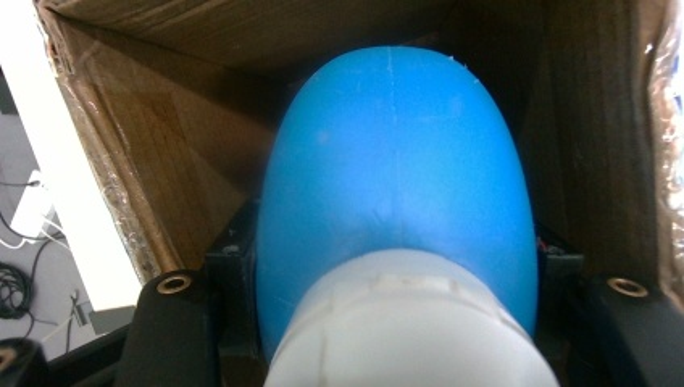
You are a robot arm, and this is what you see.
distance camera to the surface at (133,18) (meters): 0.071
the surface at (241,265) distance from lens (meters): 0.070
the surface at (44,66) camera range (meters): 0.255
